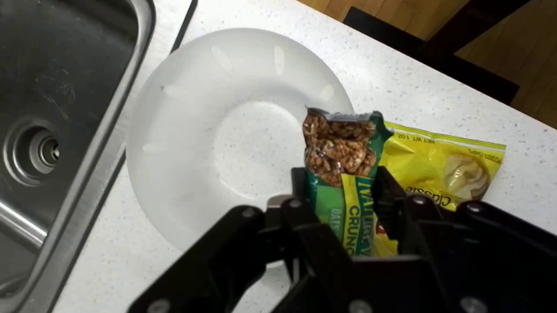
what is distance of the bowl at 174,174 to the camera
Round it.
13 in
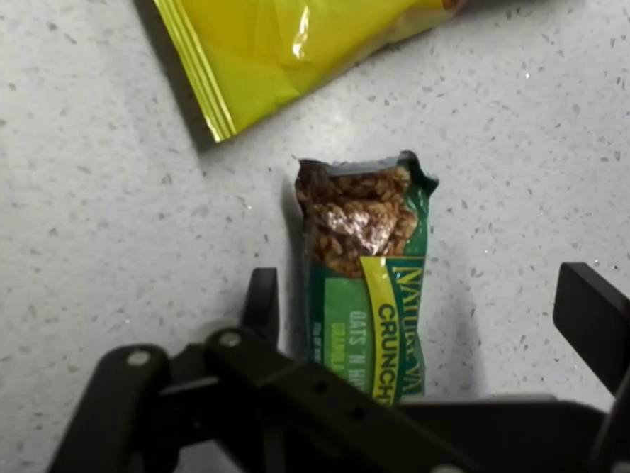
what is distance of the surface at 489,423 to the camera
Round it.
4 in
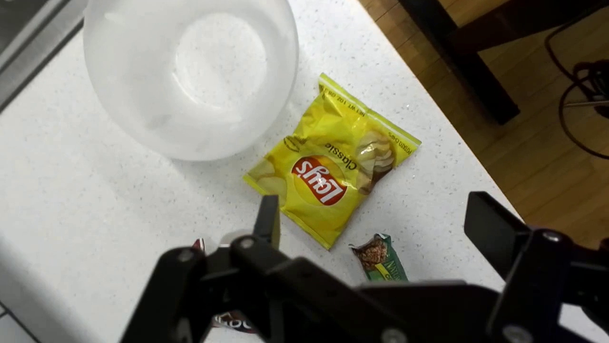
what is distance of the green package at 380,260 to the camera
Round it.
16 in
